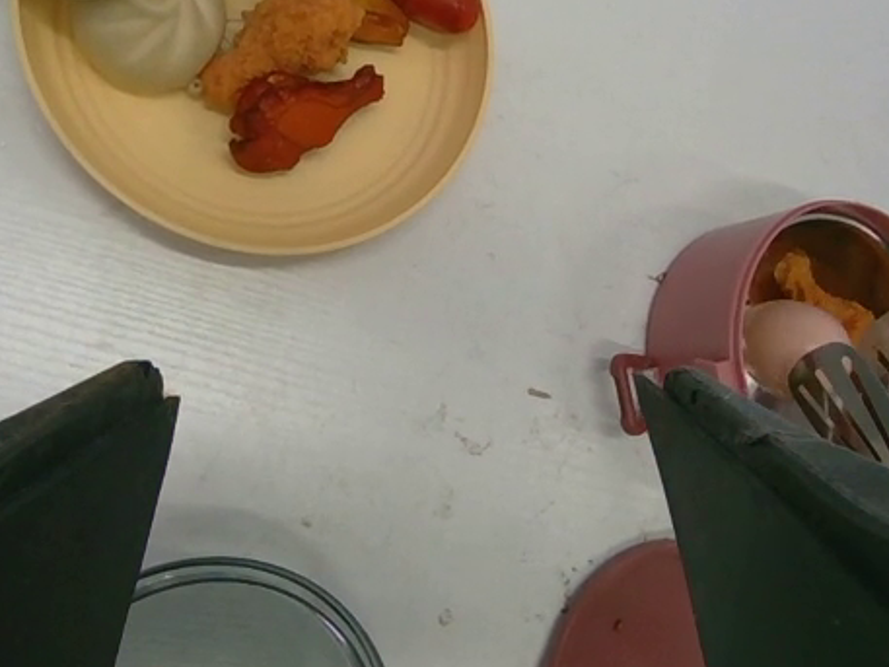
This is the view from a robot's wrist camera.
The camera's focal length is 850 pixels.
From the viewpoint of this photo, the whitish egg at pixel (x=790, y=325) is 40 cm away.
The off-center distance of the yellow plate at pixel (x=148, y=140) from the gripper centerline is 12 cm to the left.
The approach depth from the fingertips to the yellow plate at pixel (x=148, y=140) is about 18 cm.
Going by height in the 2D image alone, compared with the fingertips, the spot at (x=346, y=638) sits lower.
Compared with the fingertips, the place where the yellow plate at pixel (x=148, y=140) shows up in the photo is higher.
